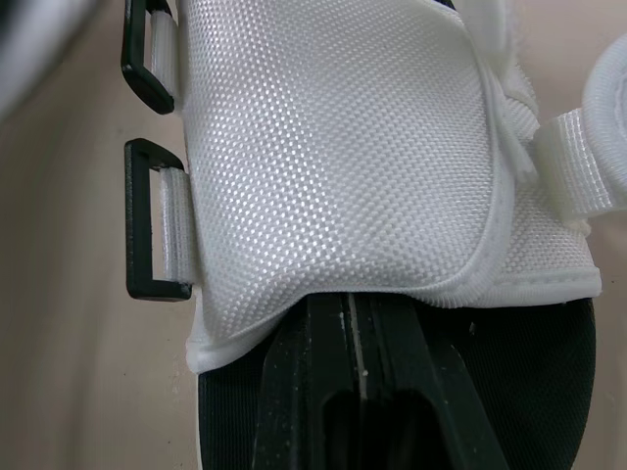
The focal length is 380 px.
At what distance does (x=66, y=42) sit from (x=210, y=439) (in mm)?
226

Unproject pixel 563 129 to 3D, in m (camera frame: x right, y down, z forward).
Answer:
(0.057, -0.023, 0.087)

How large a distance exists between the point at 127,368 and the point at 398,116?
0.11 metres

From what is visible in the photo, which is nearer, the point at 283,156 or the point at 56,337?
the point at 283,156

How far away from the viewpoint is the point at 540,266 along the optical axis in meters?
0.08

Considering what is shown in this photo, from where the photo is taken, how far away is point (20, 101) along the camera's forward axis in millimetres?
192

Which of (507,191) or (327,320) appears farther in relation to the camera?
(507,191)

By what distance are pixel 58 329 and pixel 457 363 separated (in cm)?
12.8

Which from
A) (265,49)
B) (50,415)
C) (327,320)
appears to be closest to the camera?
(327,320)

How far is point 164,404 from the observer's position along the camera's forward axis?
0.11 meters

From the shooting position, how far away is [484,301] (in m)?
0.07

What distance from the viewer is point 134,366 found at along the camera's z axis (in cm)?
11.9

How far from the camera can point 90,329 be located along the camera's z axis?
12.7cm

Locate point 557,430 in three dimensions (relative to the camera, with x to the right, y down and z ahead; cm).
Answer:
(5.8, 4.7, 9.0)

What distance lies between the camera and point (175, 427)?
4.29 inches

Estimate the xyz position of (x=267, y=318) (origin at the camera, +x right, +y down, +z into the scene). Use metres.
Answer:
(-0.008, 0.015, 0.069)

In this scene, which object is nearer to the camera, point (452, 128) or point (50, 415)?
point (452, 128)

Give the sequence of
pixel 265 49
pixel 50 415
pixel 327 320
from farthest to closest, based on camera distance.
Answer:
pixel 50 415 → pixel 265 49 → pixel 327 320

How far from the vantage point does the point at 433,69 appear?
0.09 metres

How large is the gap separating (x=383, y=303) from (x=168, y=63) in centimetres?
7.8

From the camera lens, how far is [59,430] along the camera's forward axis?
4.42 inches

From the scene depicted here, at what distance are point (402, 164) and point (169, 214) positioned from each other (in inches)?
1.89
